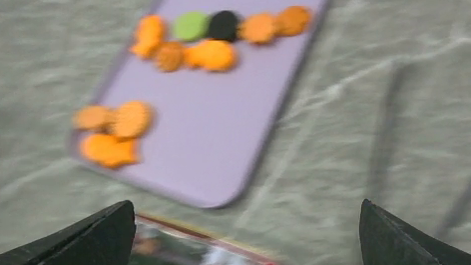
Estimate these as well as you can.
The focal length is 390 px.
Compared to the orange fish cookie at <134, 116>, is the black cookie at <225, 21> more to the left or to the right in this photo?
right

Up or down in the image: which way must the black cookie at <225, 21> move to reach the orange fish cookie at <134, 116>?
down

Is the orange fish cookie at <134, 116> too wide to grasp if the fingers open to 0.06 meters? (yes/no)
No.

